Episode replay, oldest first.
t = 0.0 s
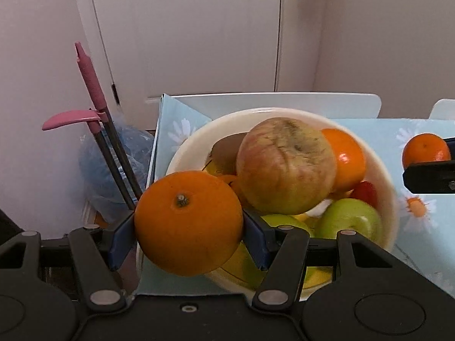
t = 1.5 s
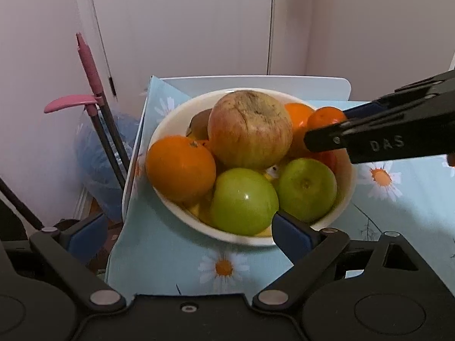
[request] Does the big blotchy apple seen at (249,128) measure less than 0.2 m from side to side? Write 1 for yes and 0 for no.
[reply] 1
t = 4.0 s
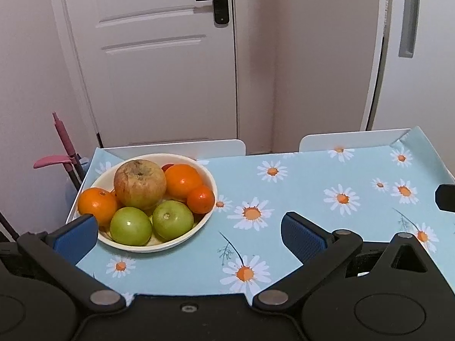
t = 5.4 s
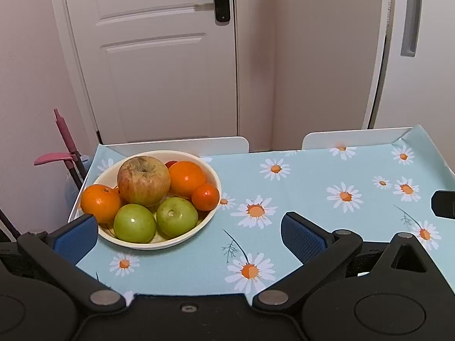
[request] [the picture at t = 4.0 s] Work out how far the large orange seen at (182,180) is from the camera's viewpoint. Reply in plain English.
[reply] Estimated at 0.410 m.
